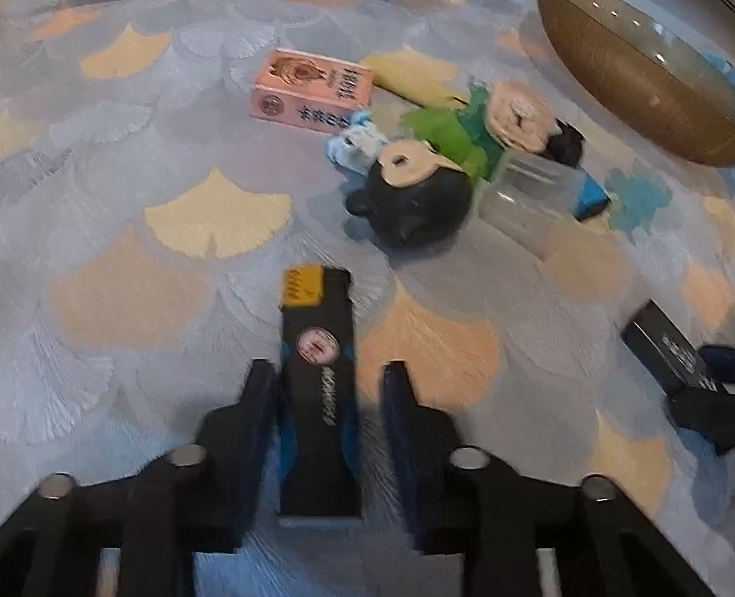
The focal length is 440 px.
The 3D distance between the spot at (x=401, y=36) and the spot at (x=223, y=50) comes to 13.7 centimeters.
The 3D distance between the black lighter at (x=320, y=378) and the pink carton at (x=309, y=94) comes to 13.0 centimeters.
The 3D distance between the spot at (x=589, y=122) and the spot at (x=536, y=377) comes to 22.2 centimeters.
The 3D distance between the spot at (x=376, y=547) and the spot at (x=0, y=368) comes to 12.7 centimeters.
